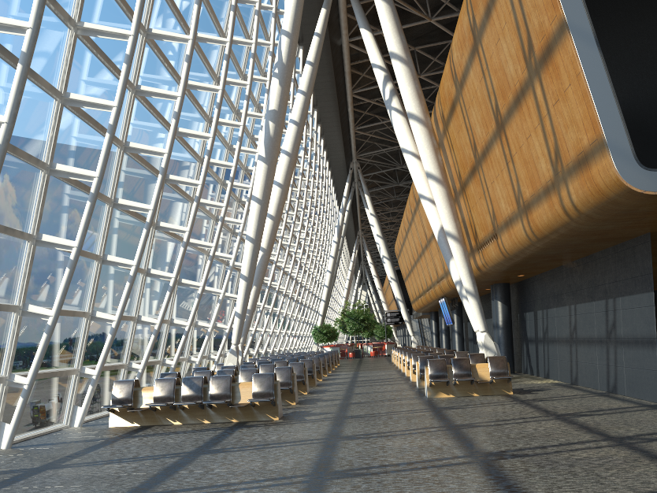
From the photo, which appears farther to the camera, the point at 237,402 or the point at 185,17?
the point at 185,17

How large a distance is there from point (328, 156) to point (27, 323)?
3880 cm

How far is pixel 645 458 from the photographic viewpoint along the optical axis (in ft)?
23.7

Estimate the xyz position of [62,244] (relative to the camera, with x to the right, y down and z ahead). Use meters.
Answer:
(-4.11, -0.03, 10.66)

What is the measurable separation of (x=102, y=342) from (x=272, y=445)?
6.33 metres

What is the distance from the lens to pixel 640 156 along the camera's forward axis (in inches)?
592

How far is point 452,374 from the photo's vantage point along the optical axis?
51.8ft

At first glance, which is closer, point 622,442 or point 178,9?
point 622,442

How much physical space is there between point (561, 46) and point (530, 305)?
13139 millimetres

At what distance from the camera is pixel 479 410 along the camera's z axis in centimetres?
1250

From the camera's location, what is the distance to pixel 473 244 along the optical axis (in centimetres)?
1981

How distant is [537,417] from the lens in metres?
11.2

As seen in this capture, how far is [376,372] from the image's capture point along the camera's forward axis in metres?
28.2

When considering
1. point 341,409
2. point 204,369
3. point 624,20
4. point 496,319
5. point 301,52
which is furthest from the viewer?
point 301,52

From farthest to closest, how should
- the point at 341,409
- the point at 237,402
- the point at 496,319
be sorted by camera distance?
the point at 496,319, the point at 341,409, the point at 237,402

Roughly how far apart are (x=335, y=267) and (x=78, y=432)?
145 ft

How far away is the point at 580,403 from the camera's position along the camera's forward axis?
12.9 metres

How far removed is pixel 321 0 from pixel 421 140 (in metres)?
10.0

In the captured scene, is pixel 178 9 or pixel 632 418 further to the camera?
pixel 178 9

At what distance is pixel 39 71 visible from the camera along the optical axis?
33.9 feet

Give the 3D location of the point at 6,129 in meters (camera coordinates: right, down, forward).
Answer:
(-3.70, -1.34, 8.07)

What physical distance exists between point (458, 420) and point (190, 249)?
10752 millimetres

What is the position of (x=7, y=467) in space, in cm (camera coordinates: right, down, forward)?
(-414, 283, 854)
